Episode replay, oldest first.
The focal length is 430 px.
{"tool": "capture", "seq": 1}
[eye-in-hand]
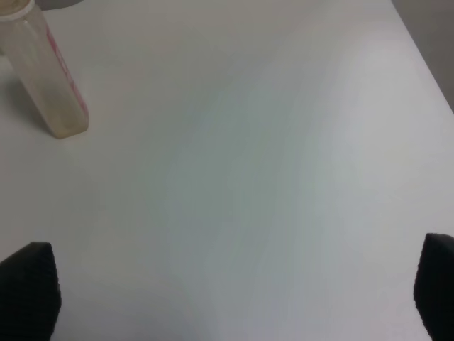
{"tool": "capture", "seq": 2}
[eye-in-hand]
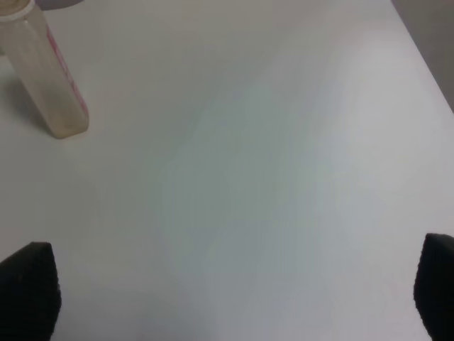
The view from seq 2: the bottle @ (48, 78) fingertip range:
32.2 cm.
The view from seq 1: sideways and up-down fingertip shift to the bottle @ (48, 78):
15.8 cm to the left, 0.7 cm up.
